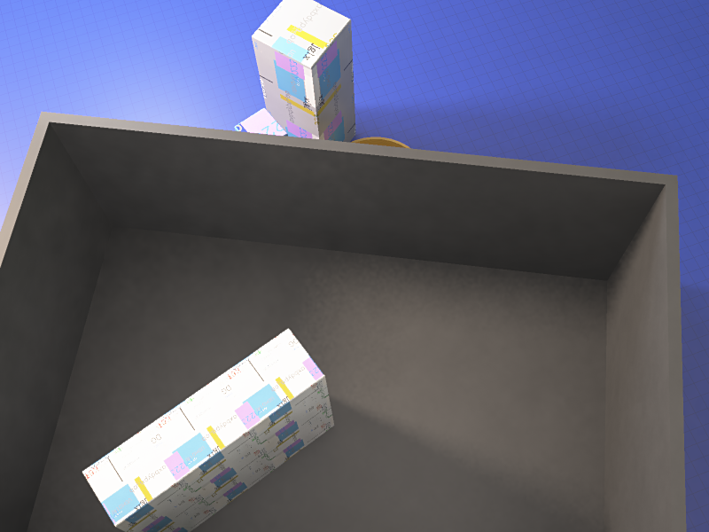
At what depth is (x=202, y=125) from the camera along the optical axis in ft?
3.530

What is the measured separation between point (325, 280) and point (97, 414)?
28.8cm

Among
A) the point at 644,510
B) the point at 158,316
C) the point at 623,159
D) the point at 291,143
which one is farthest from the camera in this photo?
the point at 623,159

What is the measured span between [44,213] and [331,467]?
38.5cm

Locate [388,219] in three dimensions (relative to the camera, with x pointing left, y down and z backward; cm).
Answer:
(-3.6, -4.9, -90.7)

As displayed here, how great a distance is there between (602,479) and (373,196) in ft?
1.223

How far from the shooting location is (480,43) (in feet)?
3.670

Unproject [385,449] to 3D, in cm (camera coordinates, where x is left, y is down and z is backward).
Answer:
(-3.3, 19.3, -89.7)

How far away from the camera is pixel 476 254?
95.4 centimetres

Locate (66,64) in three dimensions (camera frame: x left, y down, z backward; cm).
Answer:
(37.6, -26.4, -112.1)

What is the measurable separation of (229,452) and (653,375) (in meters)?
0.375

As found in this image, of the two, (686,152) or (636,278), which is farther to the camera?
(686,152)

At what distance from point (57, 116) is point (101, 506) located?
396 millimetres

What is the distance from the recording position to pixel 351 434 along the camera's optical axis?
90.5 cm

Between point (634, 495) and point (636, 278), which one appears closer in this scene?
point (634, 495)

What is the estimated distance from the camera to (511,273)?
97.8 cm

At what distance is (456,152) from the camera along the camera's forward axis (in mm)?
1050

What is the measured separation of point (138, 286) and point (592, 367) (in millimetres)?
516

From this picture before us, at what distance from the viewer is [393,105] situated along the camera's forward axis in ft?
3.547

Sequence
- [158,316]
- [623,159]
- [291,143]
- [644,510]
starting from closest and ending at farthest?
[644,510] < [291,143] < [158,316] < [623,159]

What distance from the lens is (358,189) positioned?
857 mm

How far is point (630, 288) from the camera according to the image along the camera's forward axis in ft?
2.820
